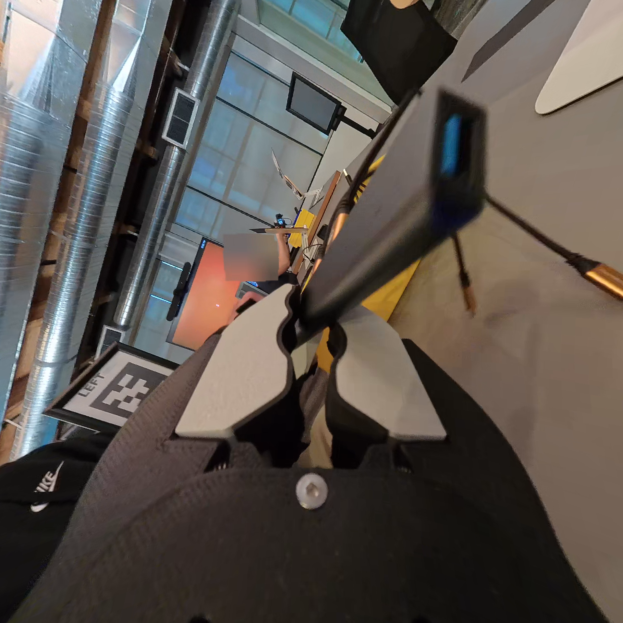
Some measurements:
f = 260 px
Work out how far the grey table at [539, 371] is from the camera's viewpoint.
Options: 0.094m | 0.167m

0.167m

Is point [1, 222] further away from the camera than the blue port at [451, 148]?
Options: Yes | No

Yes

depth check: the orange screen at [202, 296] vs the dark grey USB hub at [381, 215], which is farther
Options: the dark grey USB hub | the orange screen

the orange screen

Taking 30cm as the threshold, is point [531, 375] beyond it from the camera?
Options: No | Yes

No

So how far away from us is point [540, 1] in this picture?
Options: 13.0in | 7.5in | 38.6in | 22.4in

13.0in

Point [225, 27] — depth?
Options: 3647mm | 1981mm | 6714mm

3647mm

